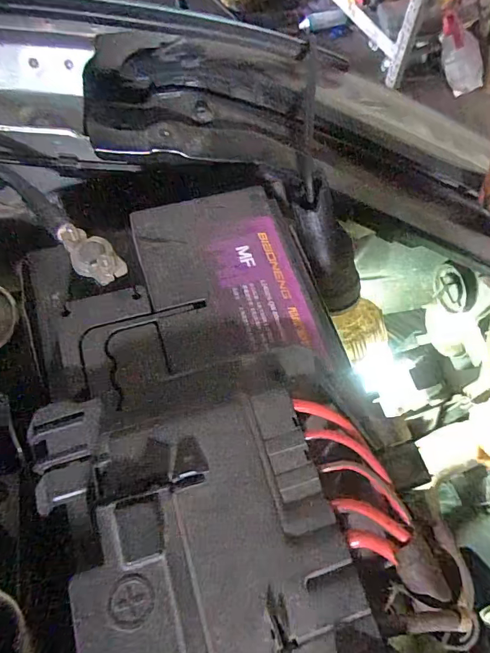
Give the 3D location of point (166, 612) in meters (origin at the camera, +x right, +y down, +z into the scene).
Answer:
(-0.030, 0.109, 0.168)

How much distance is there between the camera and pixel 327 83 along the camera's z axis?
36.4cm

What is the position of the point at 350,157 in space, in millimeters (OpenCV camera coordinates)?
(81, -129, 335)

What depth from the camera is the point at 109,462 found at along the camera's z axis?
191 millimetres

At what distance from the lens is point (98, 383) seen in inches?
8.77

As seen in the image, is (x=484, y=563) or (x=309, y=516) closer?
(x=309, y=516)

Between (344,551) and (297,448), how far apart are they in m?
0.046

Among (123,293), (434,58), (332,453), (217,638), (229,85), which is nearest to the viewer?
(217,638)

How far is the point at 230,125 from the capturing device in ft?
1.126

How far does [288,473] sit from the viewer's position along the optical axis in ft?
0.651

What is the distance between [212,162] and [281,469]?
228mm

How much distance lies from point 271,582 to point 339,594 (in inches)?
1.09

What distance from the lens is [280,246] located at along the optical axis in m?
0.273

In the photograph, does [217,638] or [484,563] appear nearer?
[217,638]

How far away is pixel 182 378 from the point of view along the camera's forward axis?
22.3 centimetres

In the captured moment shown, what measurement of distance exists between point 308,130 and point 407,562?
296mm

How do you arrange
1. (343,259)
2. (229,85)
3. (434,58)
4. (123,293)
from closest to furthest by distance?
1. (123,293)
2. (343,259)
3. (229,85)
4. (434,58)

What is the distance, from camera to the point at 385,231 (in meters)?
0.309

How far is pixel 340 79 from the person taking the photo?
36.8 centimetres

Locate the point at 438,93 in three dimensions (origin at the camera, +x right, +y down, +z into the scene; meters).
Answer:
(0.713, -0.860, 1.622)

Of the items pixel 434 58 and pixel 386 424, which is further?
pixel 434 58

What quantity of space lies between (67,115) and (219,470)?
0.986 feet

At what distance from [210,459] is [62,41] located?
0.322 meters
